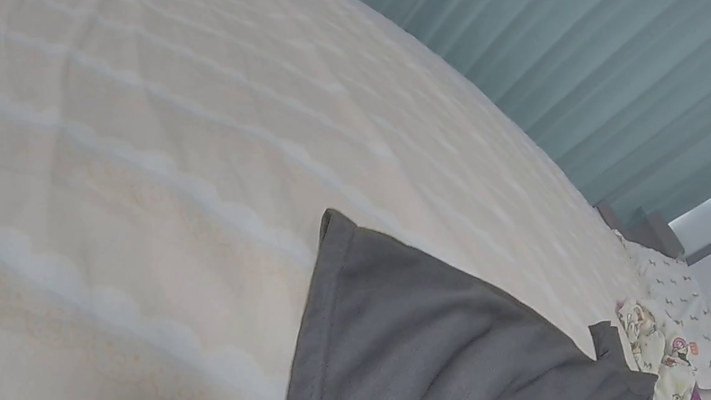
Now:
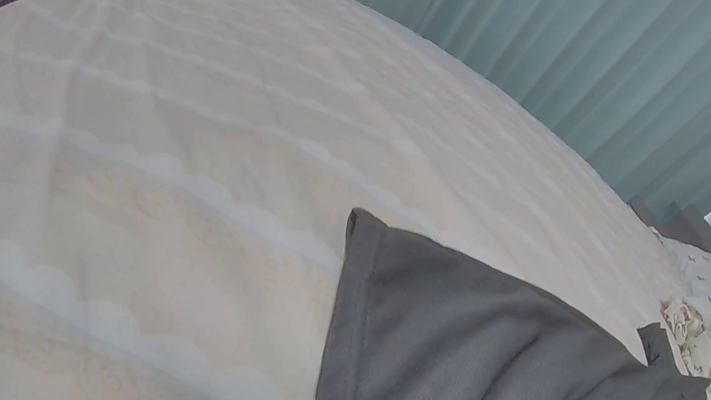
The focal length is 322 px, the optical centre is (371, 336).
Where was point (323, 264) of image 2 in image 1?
[299, 258]
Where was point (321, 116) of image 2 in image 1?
[302, 116]
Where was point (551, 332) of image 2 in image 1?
[502, 325]
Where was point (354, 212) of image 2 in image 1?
[328, 212]
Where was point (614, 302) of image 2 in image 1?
[567, 300]
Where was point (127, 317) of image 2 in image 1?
[128, 302]
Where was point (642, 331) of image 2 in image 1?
[593, 328]
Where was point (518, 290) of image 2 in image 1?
[472, 286]
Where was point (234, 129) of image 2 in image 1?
[221, 127]
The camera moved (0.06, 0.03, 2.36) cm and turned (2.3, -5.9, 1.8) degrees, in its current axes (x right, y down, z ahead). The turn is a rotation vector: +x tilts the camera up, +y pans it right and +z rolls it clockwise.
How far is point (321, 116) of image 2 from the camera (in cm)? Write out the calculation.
Match in image 1: (302, 116)
Lens distortion: too large to triangulate
Depth by eye ≈ 21.7 cm
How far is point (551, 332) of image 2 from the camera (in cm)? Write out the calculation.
Match in image 1: (502, 325)
Lens distortion: too large to triangulate
Depth by eye ≈ 21.4 cm
